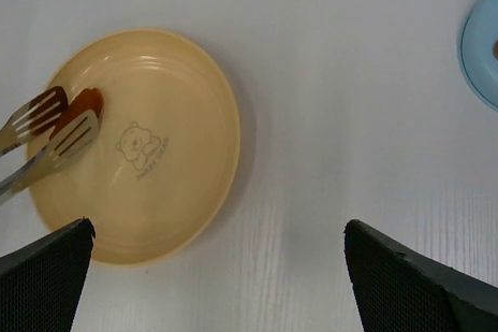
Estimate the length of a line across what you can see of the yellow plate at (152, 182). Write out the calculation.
Physical size ≈ 19.6 cm
Edges: (118, 264), (159, 30)
Size in the image = √((159 − 118)² + (264 − 30)²) = 238 px
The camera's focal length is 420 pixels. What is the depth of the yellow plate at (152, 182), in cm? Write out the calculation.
Distance = focal length × physical size ÷ size in the image = 420 × 19.6 ÷ 238 = 34.6 cm
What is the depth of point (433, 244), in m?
0.29
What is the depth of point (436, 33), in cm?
30.7
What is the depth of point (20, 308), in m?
0.10
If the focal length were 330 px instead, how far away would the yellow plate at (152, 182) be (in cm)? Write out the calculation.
Distance = focal length × physical size ÷ size in the image = 330 × 19.6 ÷ 238 = 27.2 cm
